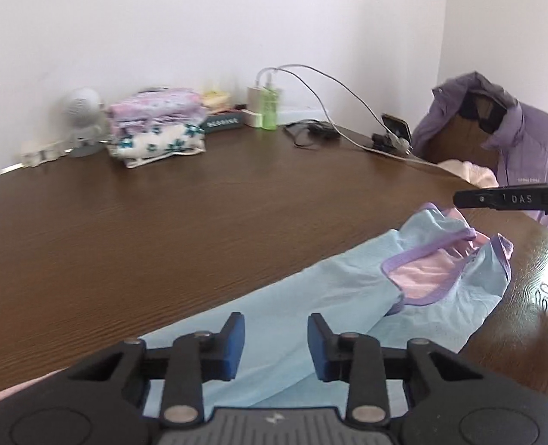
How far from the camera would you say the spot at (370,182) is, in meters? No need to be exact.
0.45m
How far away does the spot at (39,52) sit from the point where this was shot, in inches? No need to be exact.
17in
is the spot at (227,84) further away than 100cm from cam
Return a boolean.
false
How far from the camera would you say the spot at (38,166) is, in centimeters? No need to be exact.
49cm
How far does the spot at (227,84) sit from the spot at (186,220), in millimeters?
500mm
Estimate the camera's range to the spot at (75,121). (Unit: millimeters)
500mm
